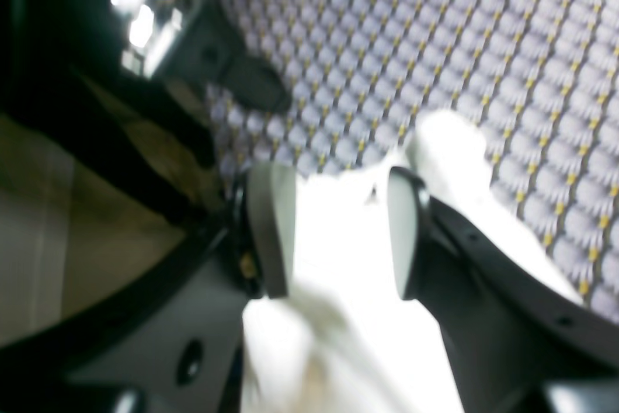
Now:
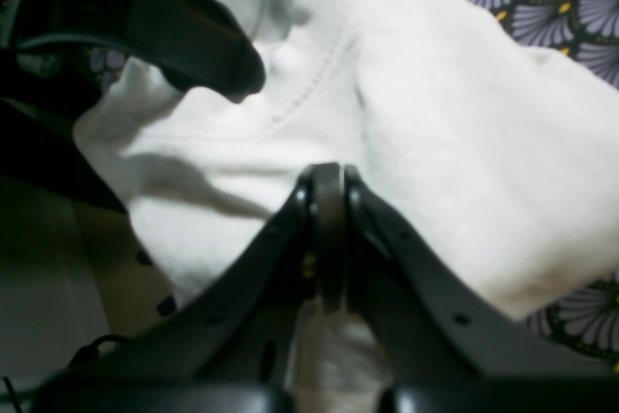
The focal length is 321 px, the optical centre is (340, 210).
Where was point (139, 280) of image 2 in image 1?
[111, 256]
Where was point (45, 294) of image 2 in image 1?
[10, 238]
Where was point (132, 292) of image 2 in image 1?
[99, 266]
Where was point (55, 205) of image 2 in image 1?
[55, 151]
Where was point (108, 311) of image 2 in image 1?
[66, 275]
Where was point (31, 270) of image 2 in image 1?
[6, 208]
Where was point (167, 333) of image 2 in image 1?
on the gripper
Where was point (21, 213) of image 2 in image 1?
[20, 148]
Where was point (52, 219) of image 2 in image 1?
[47, 164]
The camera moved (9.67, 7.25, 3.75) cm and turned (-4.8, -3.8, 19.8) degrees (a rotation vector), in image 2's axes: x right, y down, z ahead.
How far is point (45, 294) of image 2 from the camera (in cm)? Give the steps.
Match in image 1: (10, 238)
Lens distortion: small
With the camera's turn undone = (10, 238) rotated by (4.8, 3.8, -19.8) degrees = (77, 309)
Disparity in x = 77 - 45 = 32 px
Pixels from centre = 77 - 340 = -263 px
Depth = (focal length * move right - pixels from centre * move ahead) / disparity = (321 * 9.67 - (-263) * 3.75) / 32 = (3104.07 - (-986.25)) / 32 = 4090.32 / 32 = 127.8 cm
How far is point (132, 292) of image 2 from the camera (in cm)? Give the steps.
Match in image 1: (99, 266)
Lens distortion: small
With the camera's turn undone = (99, 266) rotated by (4.8, 3.8, -19.8) degrees = (161, 307)
Disparity in x = 161 - 132 = 29 px
Pixels from centre = 161 - 340 = -179 px
Depth = (focal length * move right - pixels from centre * move ahead) / disparity = (321 * 9.67 - (-179) * 3.75) / 29 = (3104.07 - (-671.25)) / 29 = 3775.32 / 29 = 130.2 cm
